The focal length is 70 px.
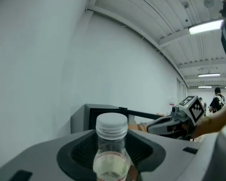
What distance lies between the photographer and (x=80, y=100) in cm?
85.8

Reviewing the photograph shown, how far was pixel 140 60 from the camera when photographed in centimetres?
149.4

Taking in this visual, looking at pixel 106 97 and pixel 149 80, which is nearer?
pixel 106 97

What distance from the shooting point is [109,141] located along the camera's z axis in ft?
0.235

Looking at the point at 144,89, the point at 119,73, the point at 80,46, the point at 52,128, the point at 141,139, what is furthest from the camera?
the point at 144,89

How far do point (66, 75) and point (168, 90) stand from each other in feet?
10.184

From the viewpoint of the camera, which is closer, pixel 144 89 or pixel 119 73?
pixel 119 73

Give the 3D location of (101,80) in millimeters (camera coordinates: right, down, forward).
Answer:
(-177, -152, 1020)

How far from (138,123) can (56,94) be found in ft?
5.237

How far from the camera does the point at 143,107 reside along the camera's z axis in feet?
4.833

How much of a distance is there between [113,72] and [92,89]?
445 mm

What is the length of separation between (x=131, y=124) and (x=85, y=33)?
1.448m

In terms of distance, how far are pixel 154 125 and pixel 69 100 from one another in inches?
34.61

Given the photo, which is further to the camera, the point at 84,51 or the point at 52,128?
the point at 84,51

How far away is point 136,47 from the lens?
148.3 cm

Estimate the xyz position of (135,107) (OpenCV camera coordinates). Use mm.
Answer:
(459, 349, 1345)

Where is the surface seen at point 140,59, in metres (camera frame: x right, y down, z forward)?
(0.621, -0.712, 1.494)

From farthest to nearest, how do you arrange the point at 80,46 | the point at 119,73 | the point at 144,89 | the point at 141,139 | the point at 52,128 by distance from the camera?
the point at 144,89 → the point at 119,73 → the point at 80,46 → the point at 52,128 → the point at 141,139

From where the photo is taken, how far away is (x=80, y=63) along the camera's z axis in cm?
88.2

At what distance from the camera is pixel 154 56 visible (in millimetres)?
1874

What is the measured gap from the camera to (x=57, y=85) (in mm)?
649

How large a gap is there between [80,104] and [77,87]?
226 mm

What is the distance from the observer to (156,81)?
1.812 m
